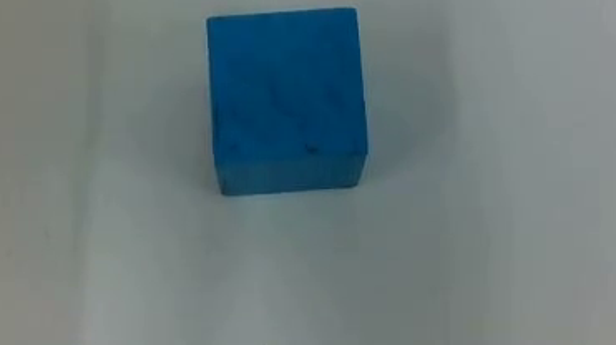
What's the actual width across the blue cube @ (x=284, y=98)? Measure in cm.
4.9 cm.

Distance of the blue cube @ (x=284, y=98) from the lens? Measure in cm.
32.0 cm.

